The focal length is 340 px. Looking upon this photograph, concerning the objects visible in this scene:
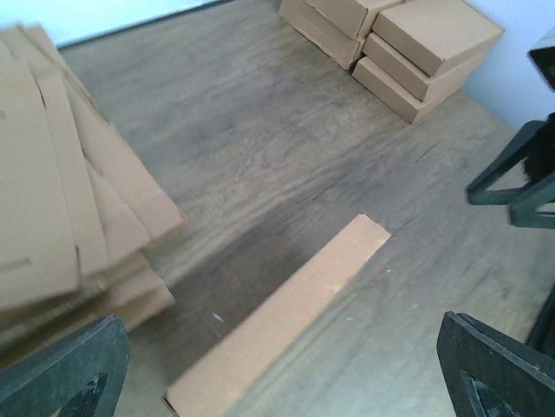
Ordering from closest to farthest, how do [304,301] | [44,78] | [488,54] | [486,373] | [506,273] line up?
[486,373] < [304,301] < [44,78] < [506,273] < [488,54]

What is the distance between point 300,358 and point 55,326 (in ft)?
0.73

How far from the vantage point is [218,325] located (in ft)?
1.13

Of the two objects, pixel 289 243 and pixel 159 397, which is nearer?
pixel 159 397

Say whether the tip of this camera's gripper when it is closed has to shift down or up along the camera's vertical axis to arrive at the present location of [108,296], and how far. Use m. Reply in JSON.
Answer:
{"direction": "down", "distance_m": 0.042}

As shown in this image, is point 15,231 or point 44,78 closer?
point 15,231

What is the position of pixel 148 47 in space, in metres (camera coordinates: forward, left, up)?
(0.525, 0.206, 0.255)

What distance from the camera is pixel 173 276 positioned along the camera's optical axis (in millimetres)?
359

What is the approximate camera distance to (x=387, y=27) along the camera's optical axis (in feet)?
1.75

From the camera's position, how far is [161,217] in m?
0.37

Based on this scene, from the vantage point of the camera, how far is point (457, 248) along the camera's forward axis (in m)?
0.46

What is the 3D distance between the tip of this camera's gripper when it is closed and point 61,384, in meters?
0.05

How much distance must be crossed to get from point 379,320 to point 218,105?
0.36 m

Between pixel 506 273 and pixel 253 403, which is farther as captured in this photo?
pixel 506 273

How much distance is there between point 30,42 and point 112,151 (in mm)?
203

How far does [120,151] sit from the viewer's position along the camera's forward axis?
41.0 centimetres

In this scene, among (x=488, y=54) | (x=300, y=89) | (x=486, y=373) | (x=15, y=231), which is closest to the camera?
(x=486, y=373)

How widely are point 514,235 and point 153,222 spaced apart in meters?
0.49

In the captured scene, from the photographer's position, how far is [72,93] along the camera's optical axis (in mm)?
435

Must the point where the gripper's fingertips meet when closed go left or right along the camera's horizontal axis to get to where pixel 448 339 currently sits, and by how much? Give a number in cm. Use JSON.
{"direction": "right", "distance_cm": 4.4}

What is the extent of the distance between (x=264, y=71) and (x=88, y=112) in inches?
10.62

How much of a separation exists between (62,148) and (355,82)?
0.46 metres

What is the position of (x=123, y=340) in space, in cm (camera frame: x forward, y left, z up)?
(9.5, 4.4, -3.6)

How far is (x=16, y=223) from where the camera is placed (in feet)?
1.11

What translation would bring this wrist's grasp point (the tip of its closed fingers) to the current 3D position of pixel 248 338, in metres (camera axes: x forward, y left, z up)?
(0.120, 0.021, -0.046)

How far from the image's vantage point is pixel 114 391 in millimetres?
89

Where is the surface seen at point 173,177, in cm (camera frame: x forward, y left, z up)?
(41.9, 13.2, 4.2)
